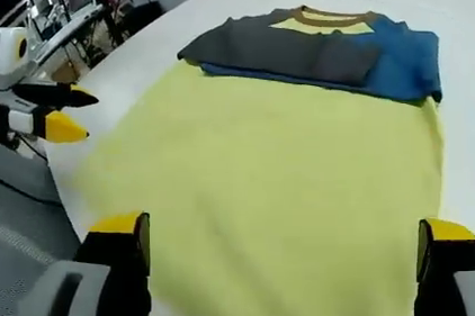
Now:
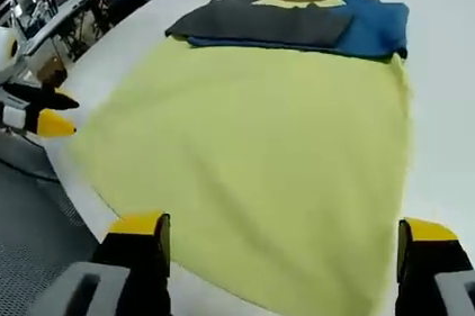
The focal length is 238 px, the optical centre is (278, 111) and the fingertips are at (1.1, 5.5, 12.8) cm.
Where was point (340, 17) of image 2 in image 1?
[368, 49]
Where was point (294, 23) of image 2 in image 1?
[317, 53]
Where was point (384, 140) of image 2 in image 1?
[415, 200]
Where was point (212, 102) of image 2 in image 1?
[227, 145]
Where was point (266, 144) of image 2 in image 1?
[286, 200]
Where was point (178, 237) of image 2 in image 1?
[190, 293]
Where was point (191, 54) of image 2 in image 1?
[205, 83]
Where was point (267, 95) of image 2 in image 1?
[288, 141]
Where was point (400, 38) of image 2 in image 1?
[434, 79]
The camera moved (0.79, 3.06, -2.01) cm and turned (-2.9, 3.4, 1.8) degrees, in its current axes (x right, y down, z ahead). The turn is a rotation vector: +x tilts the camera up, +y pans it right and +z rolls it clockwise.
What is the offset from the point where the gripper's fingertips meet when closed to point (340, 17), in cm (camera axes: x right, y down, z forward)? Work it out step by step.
In image 1: (368, 49)
Lens distortion: too large to triangulate
Depth ≈ 29.4 cm
Right of the camera ≈ 8.3 cm
Down from the camera ≈ -12.6 cm
From the fingertips = (right, down, depth) - fingertips = (8.3, -12.6, 29.4) - (1.1, 5.5, 12.8) = (7.2, -18.1, 16.6) cm
Between the fingers? no
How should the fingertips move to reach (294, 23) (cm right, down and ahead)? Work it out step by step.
In image 1: (317, 53)
Lens distortion: too large to triangulate
Depth ≈ 29.9 cm
Right of the camera ≈ 2.1 cm
Down from the camera ≈ -11.7 cm
From the fingertips = (right, down, depth) - fingertips = (2.1, -11.7, 29.9) - (1.1, 5.5, 12.8) = (1.0, -17.2, 17.1) cm
Between the fingers? no
